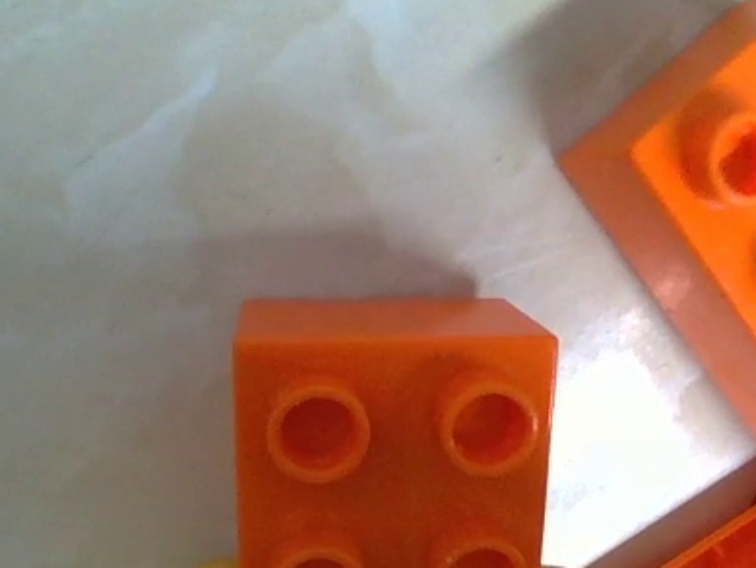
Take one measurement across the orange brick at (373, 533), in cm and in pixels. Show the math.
Physical size ≈ 3.1 cm
Edge pixels: (239, 533), (541, 533)
Size in pixels = 541 − 239 = 302 px
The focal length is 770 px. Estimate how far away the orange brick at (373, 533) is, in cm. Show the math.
Distance = focal length × physical size ÷ size in pixels = 770 × 3.1 ÷ 302 = 7.9 cm
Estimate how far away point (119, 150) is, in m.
0.082
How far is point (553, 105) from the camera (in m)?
0.092
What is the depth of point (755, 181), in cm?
7.9
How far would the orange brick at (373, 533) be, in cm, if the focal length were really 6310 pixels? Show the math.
Distance = focal length × physical size ÷ size in pixels = 6310 × 3.1 ÷ 302 = 64.8 cm
